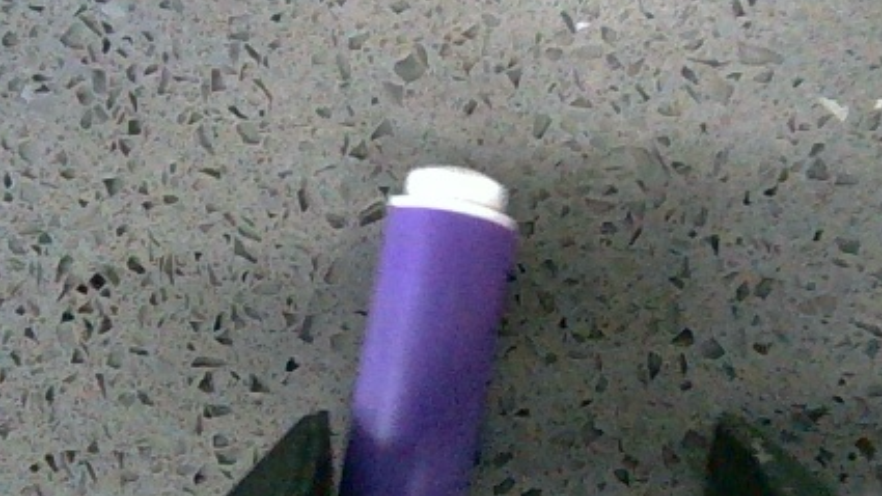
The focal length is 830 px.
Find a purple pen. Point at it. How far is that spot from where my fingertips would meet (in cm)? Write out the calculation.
Where the fingertips would meet: at (508, 450), depth: about 10.2 cm
Purple pen: at (447, 254), depth: about 9.0 cm
Forward = object depth - fingertip depth = 9.0 - 10.2 = -1.2 cm
Right of the fingertips: about -0.8 cm
Down from the fingertips: about -2.4 cm
Total distance = sqrt(forward^2 + right^2 + down^2) = sqrt((-1.2)^2 + (-0.8)^2 + (-2.4)^2) = 2.8 cm
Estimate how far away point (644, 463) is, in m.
0.102
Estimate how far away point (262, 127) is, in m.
0.109
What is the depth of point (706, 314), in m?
0.102
